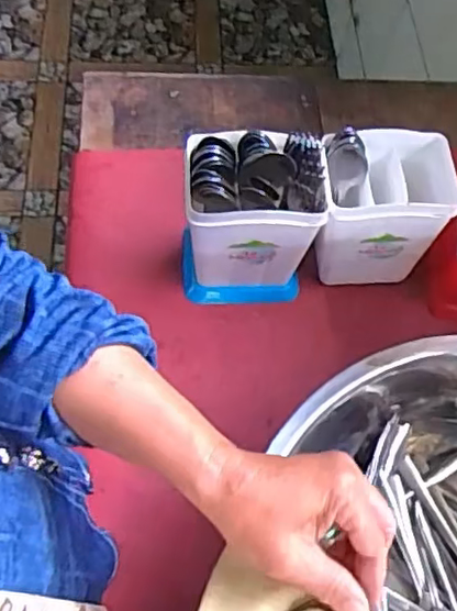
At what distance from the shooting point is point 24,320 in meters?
0.374

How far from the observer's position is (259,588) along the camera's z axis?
379 mm

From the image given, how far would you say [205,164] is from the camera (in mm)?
551

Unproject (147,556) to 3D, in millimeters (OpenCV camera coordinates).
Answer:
(-68, 217, 614)

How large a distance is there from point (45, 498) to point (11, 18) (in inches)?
61.79

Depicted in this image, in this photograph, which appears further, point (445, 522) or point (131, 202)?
point (131, 202)

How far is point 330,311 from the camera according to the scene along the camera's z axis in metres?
0.714

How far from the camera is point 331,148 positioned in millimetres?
586

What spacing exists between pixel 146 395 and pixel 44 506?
0.355ft

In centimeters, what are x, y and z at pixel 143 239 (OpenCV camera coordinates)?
(-9.0, -7.3, 72.2)

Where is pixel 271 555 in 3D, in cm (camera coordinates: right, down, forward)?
(2.3, 12.4, 34.5)

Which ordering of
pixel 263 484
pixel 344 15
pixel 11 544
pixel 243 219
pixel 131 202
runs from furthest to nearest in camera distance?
1. pixel 344 15
2. pixel 131 202
3. pixel 243 219
4. pixel 11 544
5. pixel 263 484

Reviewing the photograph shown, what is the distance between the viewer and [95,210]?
2.381ft

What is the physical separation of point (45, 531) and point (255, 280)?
0.330 m

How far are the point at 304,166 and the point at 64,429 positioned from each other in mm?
298

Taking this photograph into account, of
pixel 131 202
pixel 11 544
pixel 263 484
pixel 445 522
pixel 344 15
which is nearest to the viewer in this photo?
pixel 263 484

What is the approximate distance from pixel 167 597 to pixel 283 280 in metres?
0.306

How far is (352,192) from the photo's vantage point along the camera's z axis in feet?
2.058

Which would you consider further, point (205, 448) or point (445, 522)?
point (445, 522)

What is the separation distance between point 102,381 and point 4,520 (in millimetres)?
92

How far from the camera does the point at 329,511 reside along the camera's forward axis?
1.120ft

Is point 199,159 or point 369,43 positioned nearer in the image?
point 199,159

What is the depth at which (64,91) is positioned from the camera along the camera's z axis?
5.277 ft
